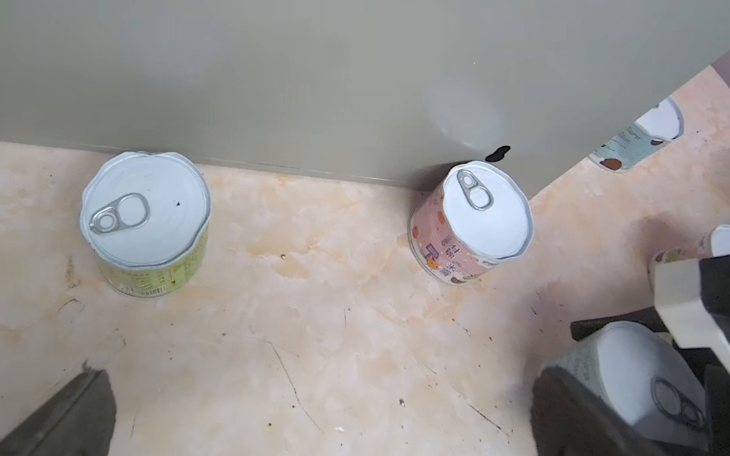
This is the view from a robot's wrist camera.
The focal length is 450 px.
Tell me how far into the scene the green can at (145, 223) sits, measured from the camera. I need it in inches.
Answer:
10.1
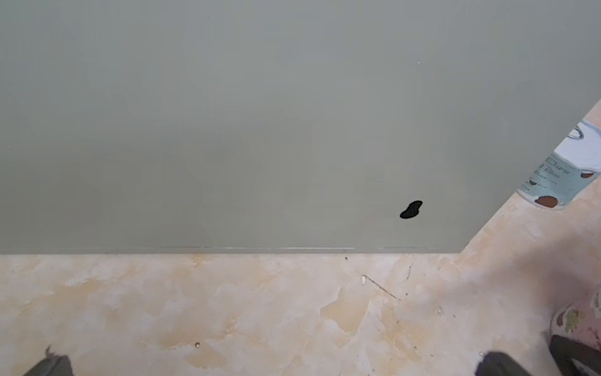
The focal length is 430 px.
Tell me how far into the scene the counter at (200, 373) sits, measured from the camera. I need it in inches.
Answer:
12.1
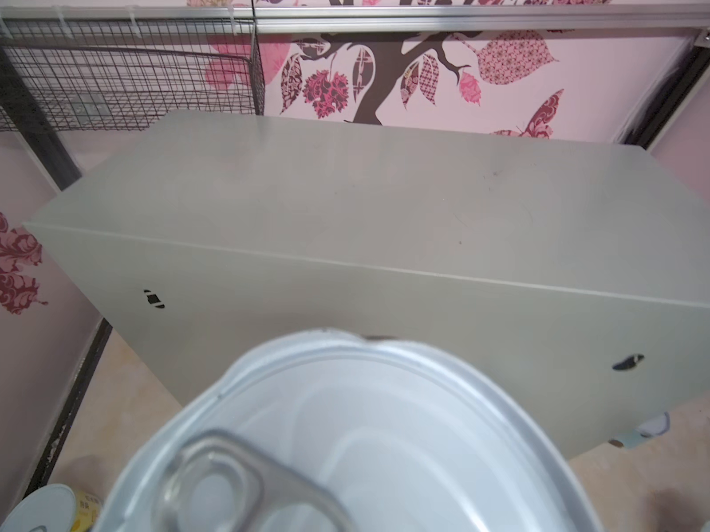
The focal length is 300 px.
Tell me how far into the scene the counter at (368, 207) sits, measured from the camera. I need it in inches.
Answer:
9.2
